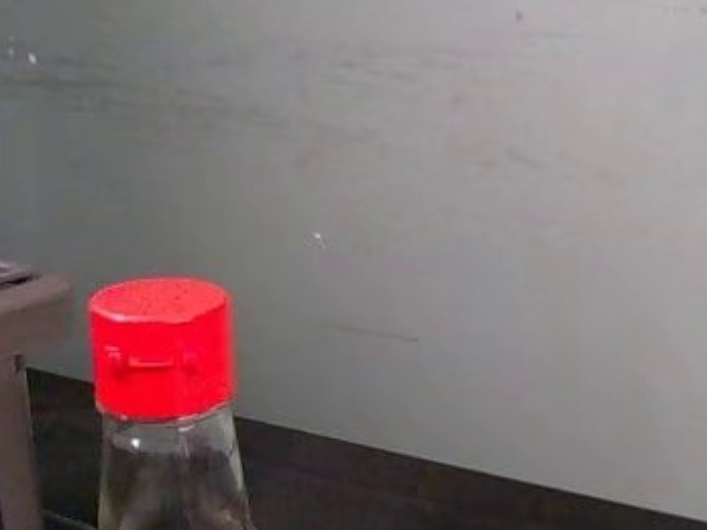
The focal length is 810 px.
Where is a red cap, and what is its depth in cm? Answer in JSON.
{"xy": [161, 331], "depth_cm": 16.1}
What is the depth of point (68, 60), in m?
0.80
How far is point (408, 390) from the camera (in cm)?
80.4
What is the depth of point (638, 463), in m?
0.75
